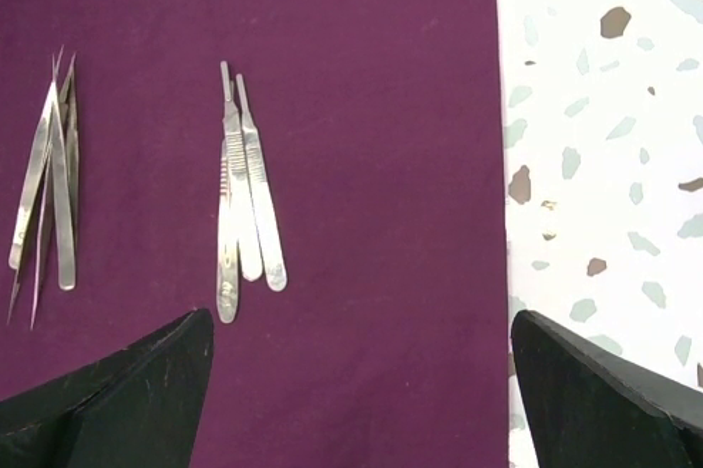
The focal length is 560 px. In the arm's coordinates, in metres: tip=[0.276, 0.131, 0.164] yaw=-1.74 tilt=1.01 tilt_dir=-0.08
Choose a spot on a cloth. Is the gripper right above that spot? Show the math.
Cloth: pixel (357, 404)
Spot straight below the gripper: (406, 326)
Offset right in the picture: about -0.025 m
Offset up in the picture: about -0.041 m
Picture right, in the arm's axes = (cos(yaw), sin(yaw)) = (cos(-1.74), sin(-1.74)) = (-0.168, -0.986)
Picture up, in the arm's axes = (-sin(yaw), cos(yaw)) = (0.986, -0.168)
Move = offset right * picture right + offset up * picture up = -0.025 * (-0.168, -0.986) + (-0.041) * (0.986, -0.168) = (-0.036, 0.032) m
Target = tip + move = (0.276, 0.131) + (-0.036, 0.032) = (0.240, 0.163) m
Length of the move = sqrt((-0.036)^2 + 0.032^2) = 0.048 m
Lined up (within 0.02 m)? 0.048 >= 0.02, so no
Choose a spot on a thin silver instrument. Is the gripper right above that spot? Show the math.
Thin silver instrument: pixel (265, 216)
Spot straight below the gripper: (406, 326)
Offset right in the picture: about -0.076 m
Offset up in the picture: about 0.059 m
Picture right, in the arm's axes = (cos(yaw), sin(yaw)) = (cos(-1.74), sin(-1.74)) = (-0.168, -0.986)
Picture up, in the arm's axes = (-sin(yaw), cos(yaw)) = (0.986, -0.168)
Move = offset right * picture right + offset up * picture up = -0.076 * (-0.168, -0.986) + 0.059 * (0.986, -0.168) = (0.071, 0.065) m
Target = tip + move = (0.276, 0.131) + (0.071, 0.065) = (0.347, 0.196) m
Length of the move = sqrt(0.071^2 + 0.065^2) = 0.096 m
Lined up (within 0.02 m)? 0.096 >= 0.02, so no
